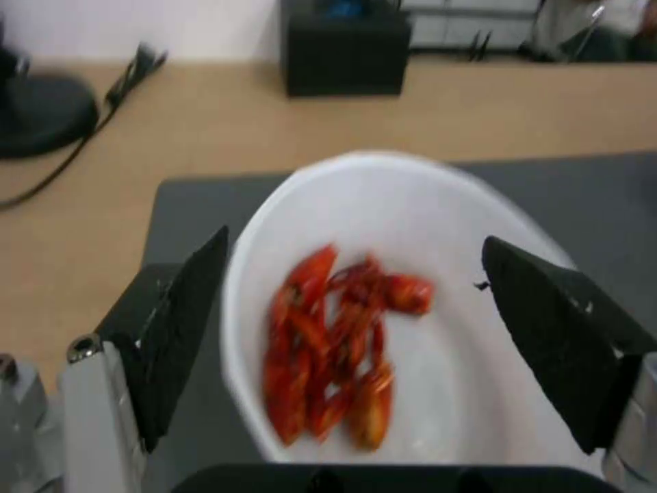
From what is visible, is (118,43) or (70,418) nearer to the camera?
(70,418)

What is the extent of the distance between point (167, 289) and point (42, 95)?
0.523m

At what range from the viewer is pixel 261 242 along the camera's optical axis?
0.820 feet

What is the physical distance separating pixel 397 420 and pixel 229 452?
12.9 cm

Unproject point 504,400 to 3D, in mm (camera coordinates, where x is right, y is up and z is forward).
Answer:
(137, -87, 255)

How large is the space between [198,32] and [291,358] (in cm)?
52.7

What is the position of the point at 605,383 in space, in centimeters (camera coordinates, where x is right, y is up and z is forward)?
(6.3, -2.3, 7.5)

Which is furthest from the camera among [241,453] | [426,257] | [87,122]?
[87,122]

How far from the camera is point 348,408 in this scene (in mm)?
239

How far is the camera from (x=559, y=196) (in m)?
0.470

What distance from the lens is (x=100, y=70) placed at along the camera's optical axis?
56.1cm

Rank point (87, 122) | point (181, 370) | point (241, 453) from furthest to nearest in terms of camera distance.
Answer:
point (87, 122) → point (241, 453) → point (181, 370)

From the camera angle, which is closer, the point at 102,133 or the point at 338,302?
the point at 338,302

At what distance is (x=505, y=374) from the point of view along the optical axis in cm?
26.3

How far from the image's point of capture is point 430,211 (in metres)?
0.305

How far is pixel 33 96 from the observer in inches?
17.54

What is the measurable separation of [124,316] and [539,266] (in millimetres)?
115

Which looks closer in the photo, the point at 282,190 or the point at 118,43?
the point at 282,190

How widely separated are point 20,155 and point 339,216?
0.407m

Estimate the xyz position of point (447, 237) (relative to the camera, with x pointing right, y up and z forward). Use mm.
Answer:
(108, 8, 301)

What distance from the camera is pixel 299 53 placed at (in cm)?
51.3

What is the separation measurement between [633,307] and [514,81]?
0.446 m

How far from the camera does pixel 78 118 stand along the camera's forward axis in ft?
1.438
